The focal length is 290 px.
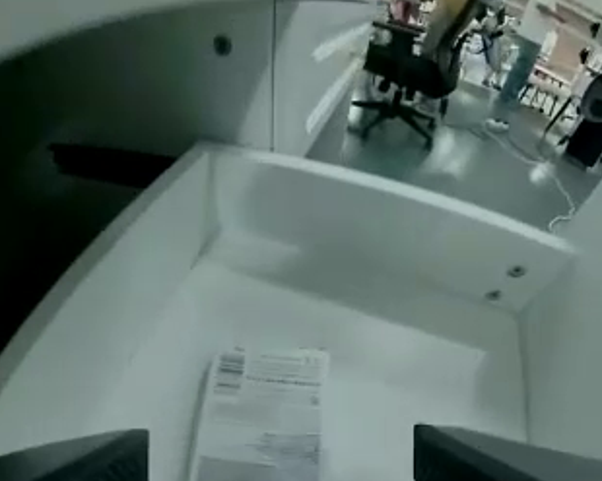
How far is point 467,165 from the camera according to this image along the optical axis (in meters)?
1.854

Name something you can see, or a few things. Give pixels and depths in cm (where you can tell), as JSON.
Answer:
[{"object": "small flat packet", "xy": [255, 464], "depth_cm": 15.4}, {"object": "open white drawer", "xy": [389, 233]}]

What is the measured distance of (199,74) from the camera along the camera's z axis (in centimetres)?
21.9

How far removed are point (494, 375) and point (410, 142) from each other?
6.544 feet

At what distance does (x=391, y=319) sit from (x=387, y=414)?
0.262 ft

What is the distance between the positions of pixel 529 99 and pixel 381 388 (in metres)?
4.467

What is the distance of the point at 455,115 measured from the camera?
7.984ft

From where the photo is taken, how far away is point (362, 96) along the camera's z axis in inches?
82.45

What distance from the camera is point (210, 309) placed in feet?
0.750

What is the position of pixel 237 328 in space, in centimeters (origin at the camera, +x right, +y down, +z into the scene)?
(-5.0, 6.9, 22.2)

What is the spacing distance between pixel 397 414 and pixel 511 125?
11.213 ft

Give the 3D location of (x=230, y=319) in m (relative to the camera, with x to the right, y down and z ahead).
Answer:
(-0.057, 0.063, 0.226)

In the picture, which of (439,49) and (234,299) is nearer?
(234,299)

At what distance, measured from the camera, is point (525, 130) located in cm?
255.8

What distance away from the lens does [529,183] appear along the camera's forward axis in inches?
73.27

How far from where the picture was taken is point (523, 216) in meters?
1.576

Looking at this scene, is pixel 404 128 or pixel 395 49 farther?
pixel 404 128

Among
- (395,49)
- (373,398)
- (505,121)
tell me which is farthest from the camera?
(505,121)
